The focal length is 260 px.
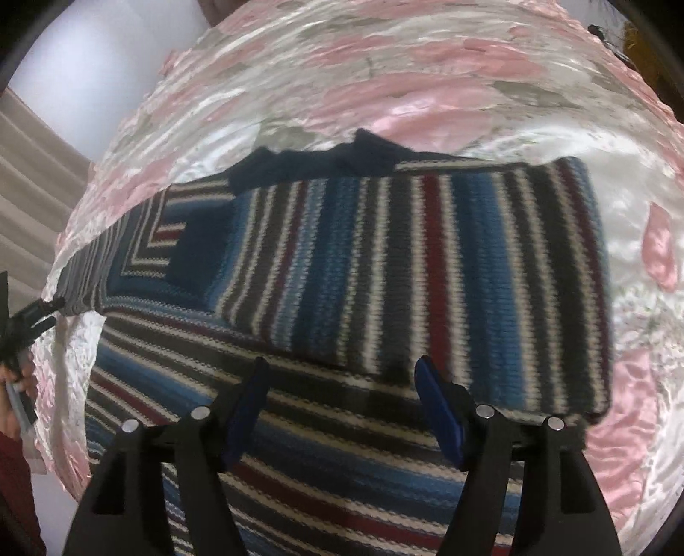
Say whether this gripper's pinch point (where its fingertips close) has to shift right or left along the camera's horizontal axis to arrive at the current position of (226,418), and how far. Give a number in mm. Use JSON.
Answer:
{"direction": "left", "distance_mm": 38}

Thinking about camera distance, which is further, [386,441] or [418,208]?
[418,208]

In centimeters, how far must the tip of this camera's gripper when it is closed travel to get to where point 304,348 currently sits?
4.7

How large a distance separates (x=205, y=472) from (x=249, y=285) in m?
0.171

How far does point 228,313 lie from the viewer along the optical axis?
0.667ft

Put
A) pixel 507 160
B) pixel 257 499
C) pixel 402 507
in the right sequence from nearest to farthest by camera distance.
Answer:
pixel 402 507 < pixel 257 499 < pixel 507 160

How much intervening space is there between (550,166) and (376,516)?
0.258 metres

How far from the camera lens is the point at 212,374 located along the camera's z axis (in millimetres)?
185

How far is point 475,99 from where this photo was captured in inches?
7.92

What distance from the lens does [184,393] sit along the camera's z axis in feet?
0.599

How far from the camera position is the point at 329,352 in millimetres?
160

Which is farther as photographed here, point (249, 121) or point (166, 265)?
point (249, 121)

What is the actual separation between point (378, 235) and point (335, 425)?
0.131 metres

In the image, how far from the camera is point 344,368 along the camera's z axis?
6.24 inches

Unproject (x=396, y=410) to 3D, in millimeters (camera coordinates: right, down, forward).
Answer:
(33, 70, 141)

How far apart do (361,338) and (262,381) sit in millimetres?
72

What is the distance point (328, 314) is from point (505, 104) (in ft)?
0.937

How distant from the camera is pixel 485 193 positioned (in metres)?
0.158

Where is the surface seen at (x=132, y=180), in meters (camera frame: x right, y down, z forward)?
(-0.408, -0.218, 0.357)

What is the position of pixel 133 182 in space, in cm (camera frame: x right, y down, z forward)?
(-39.5, -20.7, 34.9)

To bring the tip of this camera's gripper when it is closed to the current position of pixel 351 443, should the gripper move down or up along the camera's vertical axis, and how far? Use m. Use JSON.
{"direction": "down", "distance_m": 0.055}

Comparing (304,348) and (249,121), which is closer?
(304,348)

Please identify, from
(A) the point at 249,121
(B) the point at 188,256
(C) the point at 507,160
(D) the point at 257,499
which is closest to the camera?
(D) the point at 257,499

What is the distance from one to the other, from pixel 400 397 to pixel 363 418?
26 mm

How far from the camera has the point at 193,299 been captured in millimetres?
219

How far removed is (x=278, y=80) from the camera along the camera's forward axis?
0.329m

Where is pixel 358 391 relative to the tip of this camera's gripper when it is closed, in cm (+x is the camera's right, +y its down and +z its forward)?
(0.9, 2.5, 2.3)
